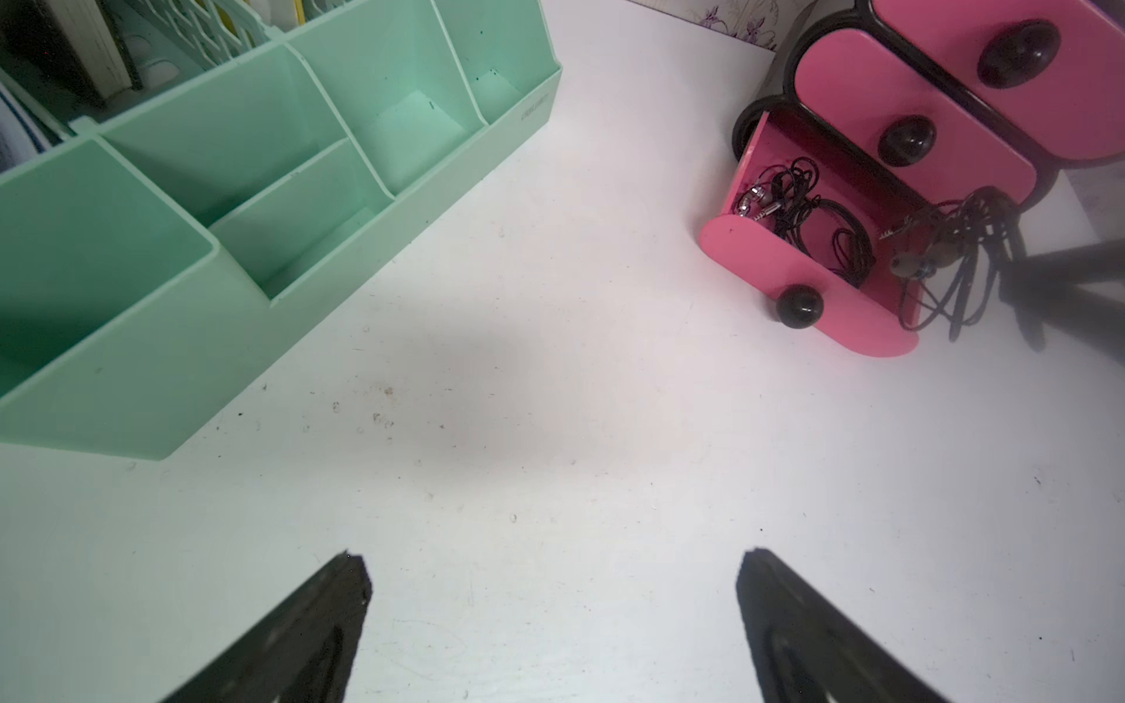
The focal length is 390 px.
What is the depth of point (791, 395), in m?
0.298
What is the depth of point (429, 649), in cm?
19.3
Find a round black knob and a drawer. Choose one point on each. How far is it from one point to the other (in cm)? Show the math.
Round black knob: at (908, 140), depth ≈ 26.5 cm
Drawer: at (853, 81), depth ≈ 27.0 cm
Gap in the image plane ≈ 5.2 cm
Depth gap = 27.0 - 26.5 = 0.5 cm
Total distance = √(gap in the image plane² + depth gap²) = √(5.2² + 0.5²) = 5.2 cm
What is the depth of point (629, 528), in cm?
23.5
